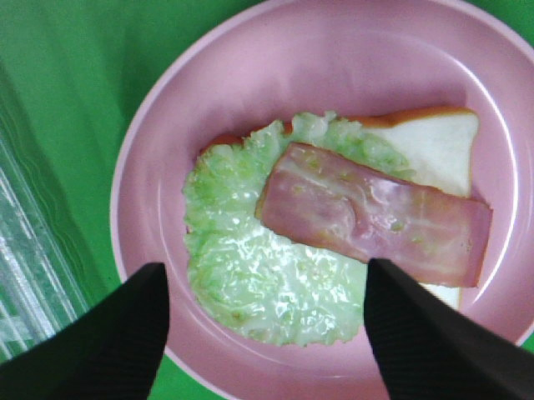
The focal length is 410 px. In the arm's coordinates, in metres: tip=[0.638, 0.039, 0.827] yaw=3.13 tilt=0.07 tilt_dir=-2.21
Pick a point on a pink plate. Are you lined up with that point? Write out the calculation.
Pink plate: at (286, 57)
Where the gripper would land: (257, 208)
Error right in the image ≈ 0.011 m
Error up in the image ≈ 0.063 m
Image right, in the arm's axes = (cos(yaw), sin(yaw)) = (cos(3.13), sin(3.13)) = (-1.000, 0.012)
Image up, in the arm's axes = (-sin(yaw), cos(yaw)) = (-0.012, -1.000)
Move = error right × image right + error up × image up = 0.011 × (-1.000, 0.012) + 0.063 × (-0.012, -1.000) = (-0.012, -0.063) m
New position = tip + move = (0.638, 0.039) + (-0.012, -0.063) = (0.626, -0.024) m
Length of the move = √((-0.012)² + (-0.063)²) = 0.064 m
Lined up (within 0.02 m)? 0.064 ≥ 0.02, so no
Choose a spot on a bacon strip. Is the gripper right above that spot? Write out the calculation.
Bacon strip: at (321, 200)
Where the gripper would land: (257, 208)
Error right in the image ≈ 0.028 m
Error up in the image ≈ 0.004 m
Image right, in the arm's axes = (cos(yaw), sin(yaw)) = (cos(3.13), sin(3.13)) = (-1.000, 0.012)
Image up, in the arm's axes = (-sin(yaw), cos(yaw)) = (-0.012, -1.000)
Move = error right × image right + error up × image up = 0.028 × (-1.000, 0.012) + 0.004 × (-0.012, -1.000) = (-0.028, -0.004) m
New position = tip + move = (0.638, 0.039) + (-0.028, -0.004) = (0.610, 0.035) m
Length of the move = √((-0.028)² + (-0.004)²) = 0.028 m
Lined up (within 0.02 m)? 0.028 ≥ 0.02, so no
